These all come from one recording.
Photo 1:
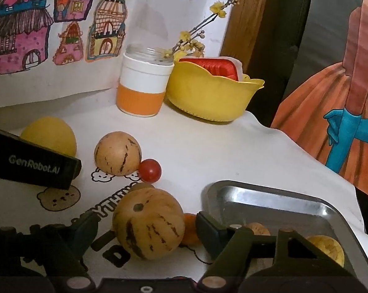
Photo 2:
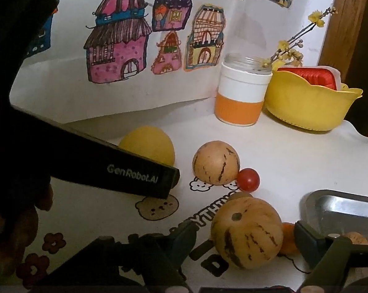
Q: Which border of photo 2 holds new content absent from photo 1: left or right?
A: Left
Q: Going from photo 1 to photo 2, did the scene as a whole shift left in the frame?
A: No
